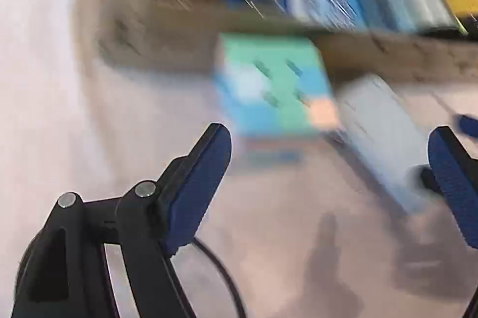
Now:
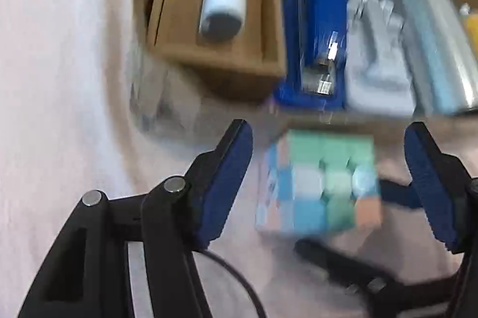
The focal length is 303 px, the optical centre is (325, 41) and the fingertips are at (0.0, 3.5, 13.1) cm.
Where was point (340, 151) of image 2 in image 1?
[286, 54]
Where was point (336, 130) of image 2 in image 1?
[280, 33]
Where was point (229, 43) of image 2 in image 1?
out of view
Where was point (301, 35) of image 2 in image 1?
out of view
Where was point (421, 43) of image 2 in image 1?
out of view
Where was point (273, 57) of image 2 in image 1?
out of view
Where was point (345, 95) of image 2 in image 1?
[287, 4]
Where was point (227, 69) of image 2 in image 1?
out of view
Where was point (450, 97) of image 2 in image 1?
[408, 19]
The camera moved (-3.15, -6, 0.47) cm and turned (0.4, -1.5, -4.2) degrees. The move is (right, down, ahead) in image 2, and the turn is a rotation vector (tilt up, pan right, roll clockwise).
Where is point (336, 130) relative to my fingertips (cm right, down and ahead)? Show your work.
Match in image 1: (280, 33)
Lens distortion: small
With the camera's turn undone = (280, 33) rotated by (-0.4, 1.5, 4.2) degrees = (289, 32)
Disparity in y = 32 - 130 = -98 px
Pixels from centre = 32 - 41 = -9 px
Depth = (focal length * move down - pixels from centre * move ahead) / disparity = (303 * (-6) - (-9) * 0.47) / (-98) = (-1818 - (-4.23)) / (-98) = -1813.77 / (-98) = 18.5 cm
Right of the camera = (x - centre x) * depth / focal length = (336 - 325) * 18.5 / 303 = 0.7 cm
Down from the camera = (y - centre y) * depth / focal length = (130 - 41) * 18.5 / 303 = 5.4 cm
Offset = (right, down, depth) - fingertips = (0.7, 5.4, 18.5) - (0.0, 3.5, 13.1) = (0.7, 1.9, 5.4) cm
Would closing now pinch that exact spot? no
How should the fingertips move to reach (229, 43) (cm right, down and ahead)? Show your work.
Match in image 1: out of view, so can't triangulate
Depth by eye: about 19.2 cm
Right of the camera: about -6.3 cm
Down from the camera: about 0.1 cm
Offset = (right, down, depth) - fingertips = (-6.3, 0.1, 19.2) - (0.0, 3.5, 13.1) = (-6.3, -3.4, 6.1) cm
Would closing now pinch that exact spot? no
